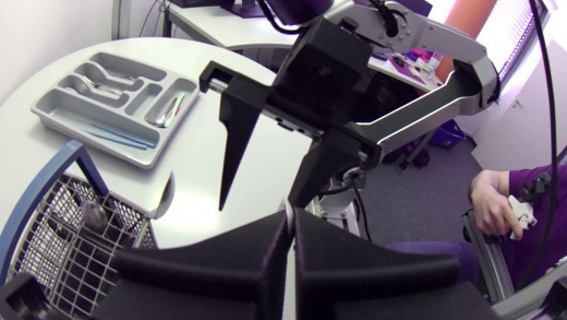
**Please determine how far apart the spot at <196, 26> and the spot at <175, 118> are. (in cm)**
Straight line: 66.7 cm.

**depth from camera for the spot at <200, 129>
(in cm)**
Close to 51.5 cm.

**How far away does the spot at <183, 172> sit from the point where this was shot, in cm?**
The depth is 43.3 cm.

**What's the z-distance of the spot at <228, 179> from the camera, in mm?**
I'd estimate 177 mm.

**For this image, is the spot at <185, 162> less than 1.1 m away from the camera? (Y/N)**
Y

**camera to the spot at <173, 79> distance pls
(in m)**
0.539 m, roughly.

